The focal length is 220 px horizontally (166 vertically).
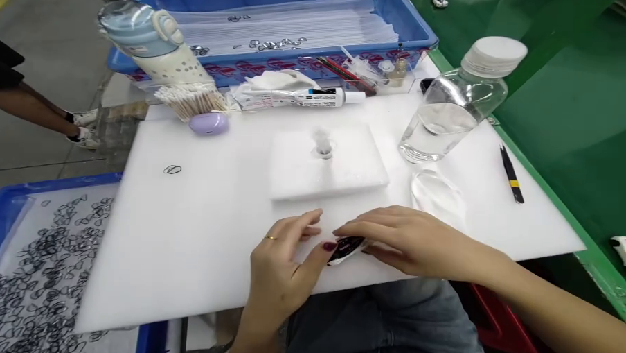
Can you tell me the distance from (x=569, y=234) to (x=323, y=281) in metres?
0.319

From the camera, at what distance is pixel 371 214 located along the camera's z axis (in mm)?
219

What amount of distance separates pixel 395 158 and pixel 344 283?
0.763ft

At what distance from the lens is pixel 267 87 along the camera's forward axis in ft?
1.303

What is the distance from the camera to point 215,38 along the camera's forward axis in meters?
0.539

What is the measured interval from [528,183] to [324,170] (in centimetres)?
28.9

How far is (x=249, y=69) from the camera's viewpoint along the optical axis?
41.3 centimetres

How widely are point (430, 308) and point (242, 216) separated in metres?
0.343

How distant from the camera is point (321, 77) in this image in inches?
17.32

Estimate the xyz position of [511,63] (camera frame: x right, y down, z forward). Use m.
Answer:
(0.154, -0.116, 0.162)

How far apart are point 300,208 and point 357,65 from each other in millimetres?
327

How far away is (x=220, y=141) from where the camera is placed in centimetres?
37.0

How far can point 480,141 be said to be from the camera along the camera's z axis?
327mm

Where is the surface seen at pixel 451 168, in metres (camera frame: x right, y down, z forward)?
(0.200, -0.014, 0.301)

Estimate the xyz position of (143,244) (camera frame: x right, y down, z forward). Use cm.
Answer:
(-20.5, 11.1, 28.6)

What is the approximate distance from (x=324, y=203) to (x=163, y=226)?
0.685 feet

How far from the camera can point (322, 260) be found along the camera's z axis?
200mm

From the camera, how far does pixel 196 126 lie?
14.56 inches
